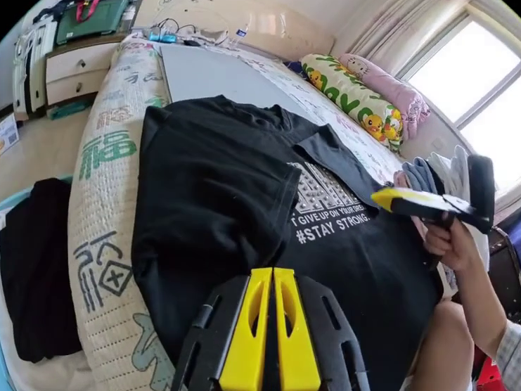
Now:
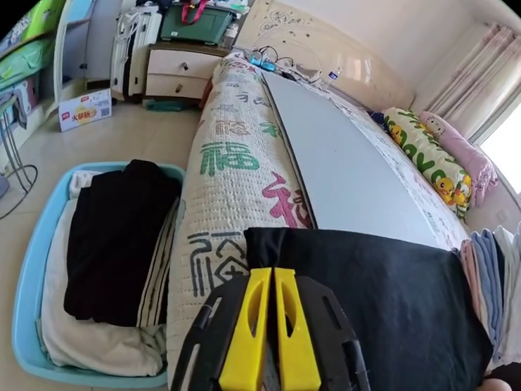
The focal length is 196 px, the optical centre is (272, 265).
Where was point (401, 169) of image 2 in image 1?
[321, 112]
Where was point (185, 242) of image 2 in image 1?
[73, 259]
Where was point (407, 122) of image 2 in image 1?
[326, 66]
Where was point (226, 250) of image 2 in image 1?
[105, 254]
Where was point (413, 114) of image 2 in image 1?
[332, 58]
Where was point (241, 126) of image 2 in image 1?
[124, 111]
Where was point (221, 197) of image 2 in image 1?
[96, 198]
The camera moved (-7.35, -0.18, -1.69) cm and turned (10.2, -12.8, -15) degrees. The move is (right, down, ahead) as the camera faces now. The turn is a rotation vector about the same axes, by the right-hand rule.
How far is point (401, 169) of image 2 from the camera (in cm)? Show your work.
Same point in image 1: (321, 112)
Lens distortion: too large to triangulate
Depth by eye ≈ 70.9 cm
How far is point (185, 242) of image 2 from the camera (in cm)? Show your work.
Same point in image 1: (73, 259)
Lens distortion: too large to triangulate
Depth by eye ≈ 20.7 cm
